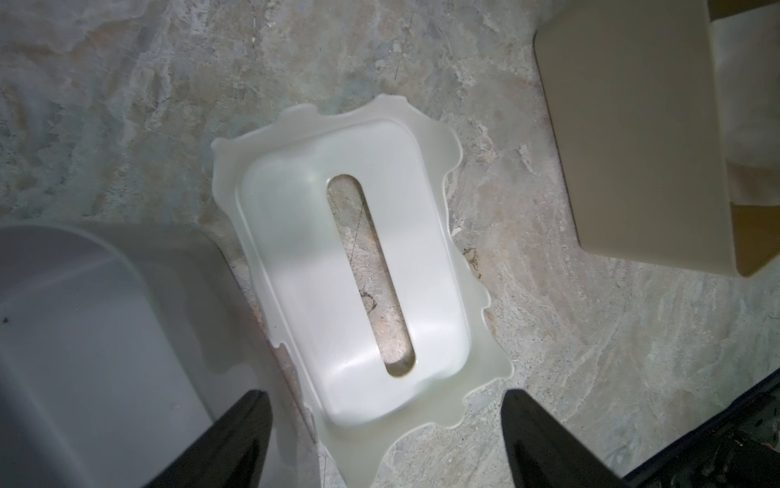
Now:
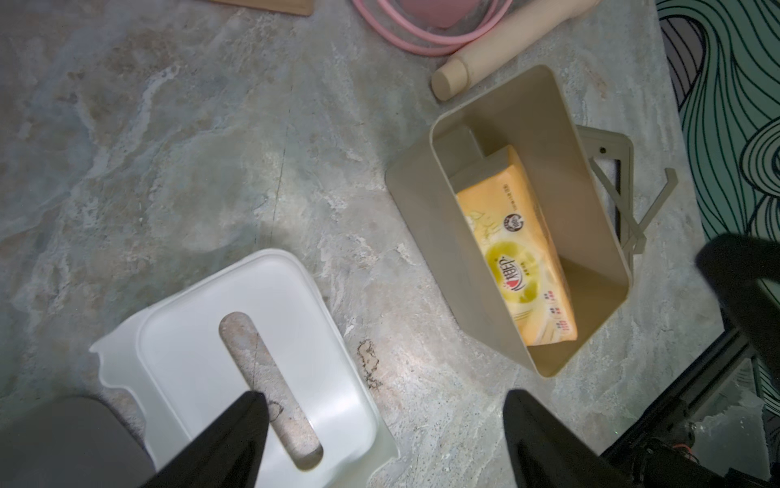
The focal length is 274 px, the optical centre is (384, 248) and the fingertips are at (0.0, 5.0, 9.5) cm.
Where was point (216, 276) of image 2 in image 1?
[330, 129]
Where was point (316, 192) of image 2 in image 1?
[444, 58]
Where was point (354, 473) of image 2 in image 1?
[444, 392]
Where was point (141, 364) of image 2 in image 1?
[239, 211]
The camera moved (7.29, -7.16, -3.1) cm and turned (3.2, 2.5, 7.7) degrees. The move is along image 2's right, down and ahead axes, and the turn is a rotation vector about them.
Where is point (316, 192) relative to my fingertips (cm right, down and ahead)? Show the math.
Match in image 1: (444, 58)
Lens distortion: small
With the camera's turn undone = (444, 58) rotated by (-3.2, -2.5, -7.7) degrees = (406, 76)
Disparity in y = 76 - 192 = -116 px
Pixels from centre = 76 - 248 = -172 px
Depth = (focal length × move down - pixels from centre × move ahead) / disparity = (274 × (-7.16) - (-172) × (-3.1)) / (-116) = (-1961.84 - 533.2) / (-116) = -2495.04 / (-116) = 21.5 cm
Right of the camera ≈ -5.3 cm
Down from the camera ≈ -4.1 cm
From the fingertips = (right, down, depth) - fingertips = (-5.3, -4.1, 21.5) - (0.0, 5.0, 9.5) = (-5.3, -9.1, 12.0) cm
Between the fingers? no
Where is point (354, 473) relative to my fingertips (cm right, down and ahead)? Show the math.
Match in image 1: (444, 392)
Lens distortion: small
With the camera's turn undone = (444, 392) rotated by (-3.2, -2.5, -7.7) degrees = (453, 402)
Disparity in x = 453 - 354 = 99 px
Pixels from centre = 453 - 384 = 69 px
Depth = (focal length × move right - pixels from centre × move ahead) / disparity = (274 × 7.29 - 69 × (-3.1)) / 99 = (1997.46 - (-213.9)) / 99 = 2211.36 / 99 = 22.3 cm
Right of the camera ≈ -2.5 cm
Down from the camera ≈ 17.2 cm
From the fingertips = (right, down, depth) - fingertips = (-2.5, 17.2, 22.3) - (0.0, 5.0, 9.5) = (-2.5, 12.2, 12.8) cm
Between the fingers? no
